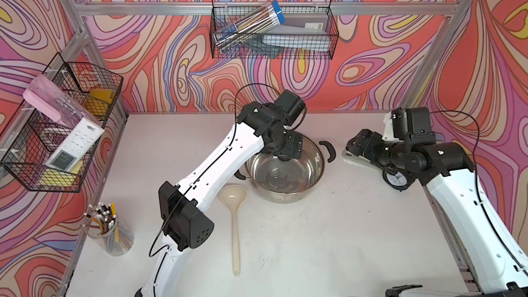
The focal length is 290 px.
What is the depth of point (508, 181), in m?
0.751
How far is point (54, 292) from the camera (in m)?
0.832
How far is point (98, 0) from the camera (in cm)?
89.9
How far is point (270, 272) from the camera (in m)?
0.835
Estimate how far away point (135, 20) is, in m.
0.954
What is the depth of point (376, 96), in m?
1.223
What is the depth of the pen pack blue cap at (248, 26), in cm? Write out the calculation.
Edge pixels: (215, 41), (282, 10)
Actual size ≈ 20.2 cm
Apparent size = √((282 - 215)² + (41 - 10)²) = 74 px
Distance = focal length × actual size / apparent size = 290 × 20.2 / 74 = 79.2 cm
